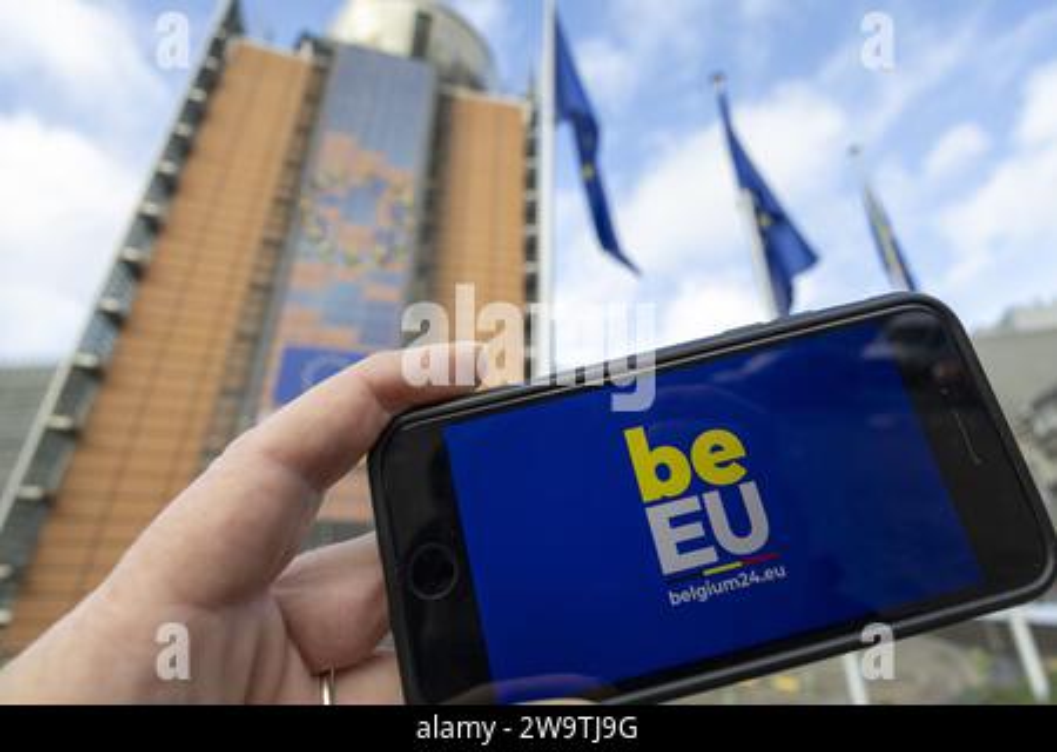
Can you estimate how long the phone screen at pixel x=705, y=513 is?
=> about 0.093 m
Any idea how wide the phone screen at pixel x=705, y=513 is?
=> about 0.056 m
